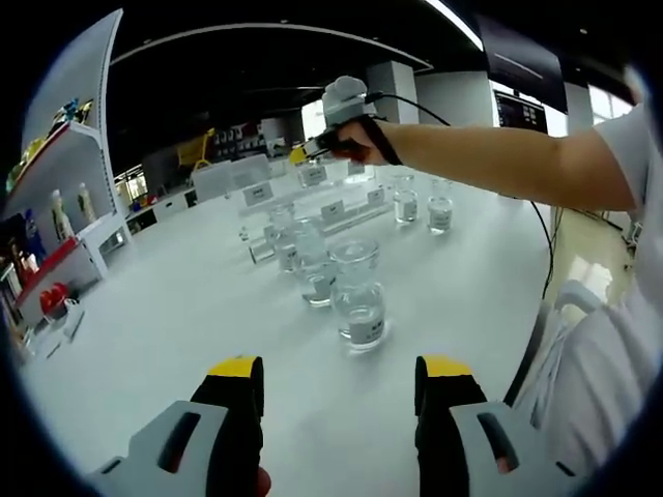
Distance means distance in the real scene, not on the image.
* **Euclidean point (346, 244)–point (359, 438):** 15 cm.
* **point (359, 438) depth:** 11 cm.
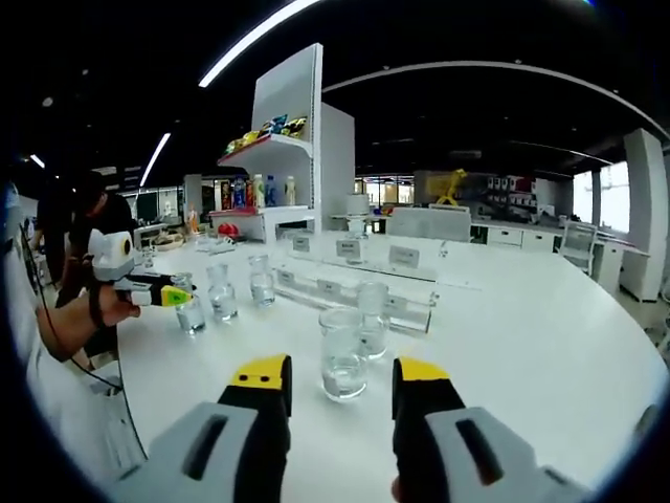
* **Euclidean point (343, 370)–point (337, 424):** 5 cm.
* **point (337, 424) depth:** 15 cm.
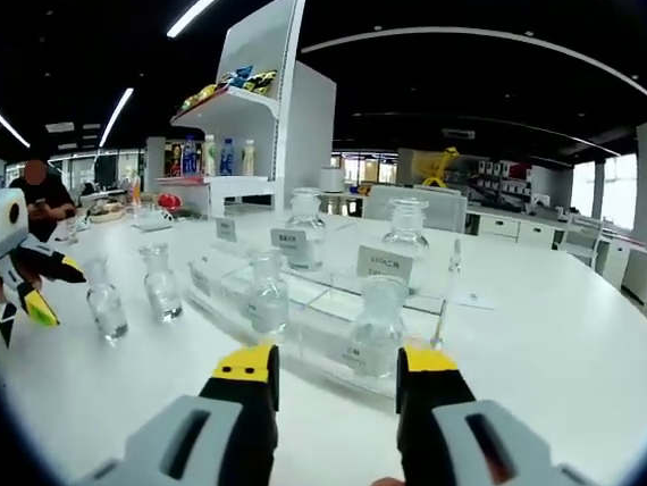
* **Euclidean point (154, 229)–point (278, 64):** 95 cm.
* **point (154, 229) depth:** 67 cm.
